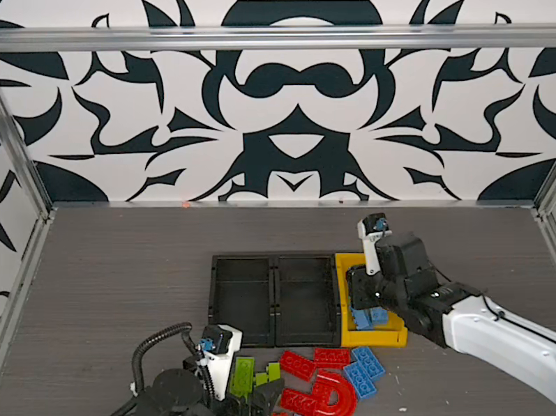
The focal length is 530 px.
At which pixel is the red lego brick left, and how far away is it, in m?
(291, 363), 0.957 m
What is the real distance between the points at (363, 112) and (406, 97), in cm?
8.9
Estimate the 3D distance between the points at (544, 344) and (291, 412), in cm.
46.7
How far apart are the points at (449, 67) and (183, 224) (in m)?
0.659
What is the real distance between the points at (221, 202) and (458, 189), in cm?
57.1
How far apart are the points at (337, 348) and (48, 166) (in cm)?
77.2
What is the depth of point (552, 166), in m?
1.211
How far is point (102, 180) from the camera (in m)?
1.228
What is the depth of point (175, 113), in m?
1.099
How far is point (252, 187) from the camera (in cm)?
124.9
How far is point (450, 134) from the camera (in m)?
1.162
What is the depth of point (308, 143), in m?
1.165
